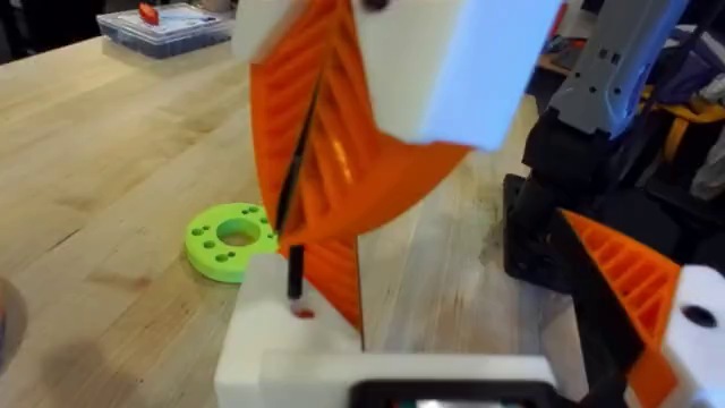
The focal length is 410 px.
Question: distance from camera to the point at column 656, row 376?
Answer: Approx. 0.13 metres.

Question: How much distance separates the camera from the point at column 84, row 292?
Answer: Approx. 0.31 metres.

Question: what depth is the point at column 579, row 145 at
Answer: Approx. 0.39 metres.

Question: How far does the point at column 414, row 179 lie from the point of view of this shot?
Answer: Approx. 0.11 metres.

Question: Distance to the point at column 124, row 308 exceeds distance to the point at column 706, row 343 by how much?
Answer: Approx. 0.18 metres.

